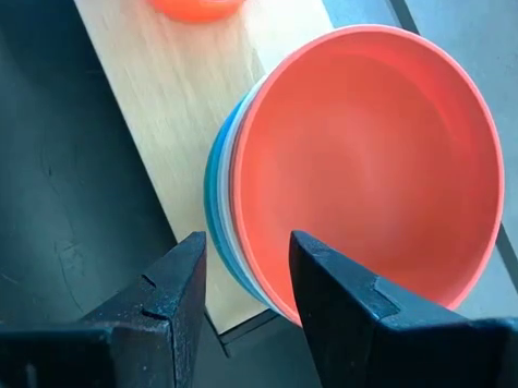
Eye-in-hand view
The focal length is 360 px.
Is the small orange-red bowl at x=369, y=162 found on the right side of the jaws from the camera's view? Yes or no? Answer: yes
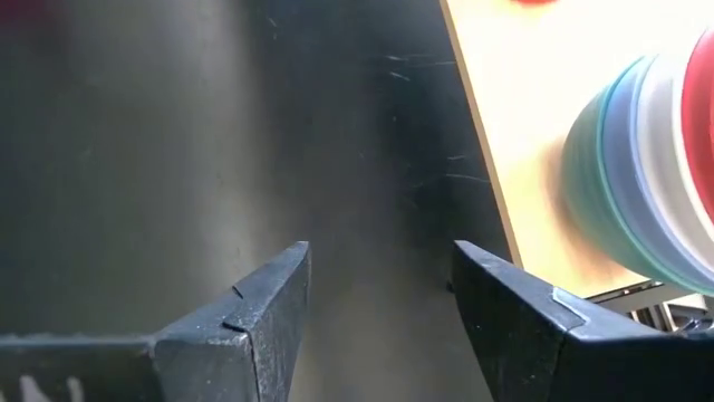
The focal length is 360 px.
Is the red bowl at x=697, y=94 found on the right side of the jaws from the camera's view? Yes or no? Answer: yes
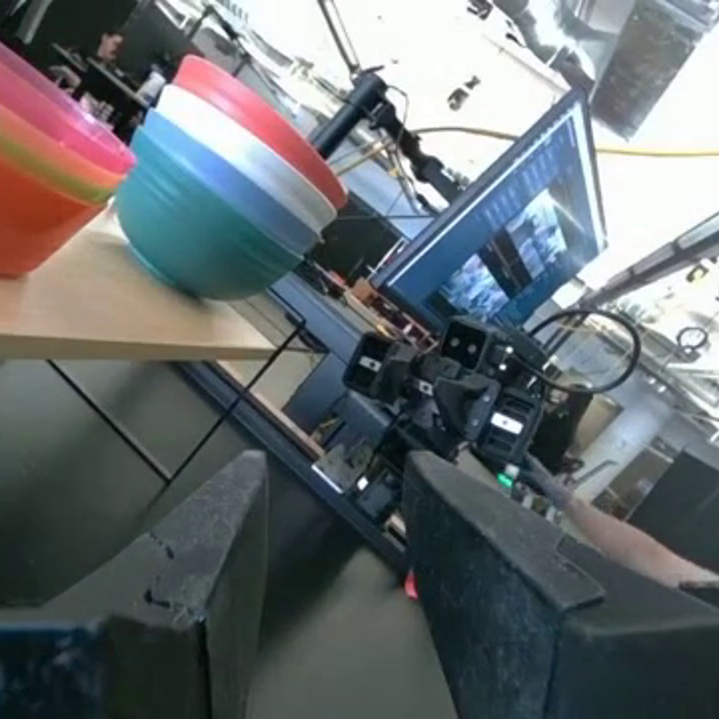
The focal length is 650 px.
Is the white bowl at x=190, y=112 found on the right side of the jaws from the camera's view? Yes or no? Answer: no
